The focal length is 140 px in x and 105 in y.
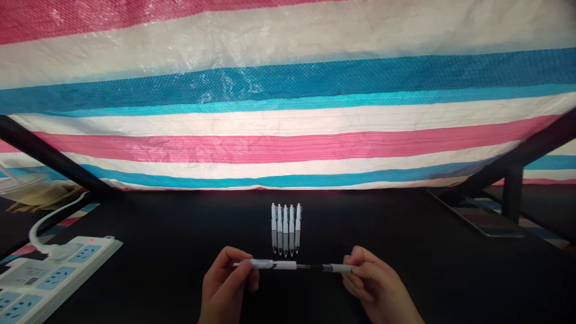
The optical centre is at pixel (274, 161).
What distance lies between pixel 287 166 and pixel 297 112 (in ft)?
0.46

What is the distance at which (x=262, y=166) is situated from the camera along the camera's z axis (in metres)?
0.29

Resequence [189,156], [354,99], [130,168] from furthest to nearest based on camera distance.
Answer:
[130,168] > [189,156] > [354,99]

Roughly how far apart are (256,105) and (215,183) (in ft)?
0.87

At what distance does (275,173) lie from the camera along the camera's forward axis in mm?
312

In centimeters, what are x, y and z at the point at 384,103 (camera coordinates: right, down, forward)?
(16.4, -11.5, 20.9)

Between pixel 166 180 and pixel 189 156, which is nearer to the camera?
pixel 189 156

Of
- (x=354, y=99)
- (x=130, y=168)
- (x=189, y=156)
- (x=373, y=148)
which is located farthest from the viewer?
(x=130, y=168)

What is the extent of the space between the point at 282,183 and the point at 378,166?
21.9 centimetres

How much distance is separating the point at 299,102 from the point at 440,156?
35.8cm

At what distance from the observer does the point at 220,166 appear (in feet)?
0.97

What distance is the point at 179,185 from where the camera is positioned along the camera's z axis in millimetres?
378

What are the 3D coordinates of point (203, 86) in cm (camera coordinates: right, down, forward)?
(-9.5, -13.4, 18.9)

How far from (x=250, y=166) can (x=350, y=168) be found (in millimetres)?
216

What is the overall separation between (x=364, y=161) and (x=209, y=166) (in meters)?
0.33

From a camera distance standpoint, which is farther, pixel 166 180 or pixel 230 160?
pixel 166 180

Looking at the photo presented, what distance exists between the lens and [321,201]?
0.60m

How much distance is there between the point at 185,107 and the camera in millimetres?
227

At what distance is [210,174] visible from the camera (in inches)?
12.43

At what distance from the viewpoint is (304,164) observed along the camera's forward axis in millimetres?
290

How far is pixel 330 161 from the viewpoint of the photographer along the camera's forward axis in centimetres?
28.8

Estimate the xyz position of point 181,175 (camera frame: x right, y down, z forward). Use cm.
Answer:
(-21.5, 4.1, 32.6)

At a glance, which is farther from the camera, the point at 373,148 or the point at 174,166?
the point at 174,166
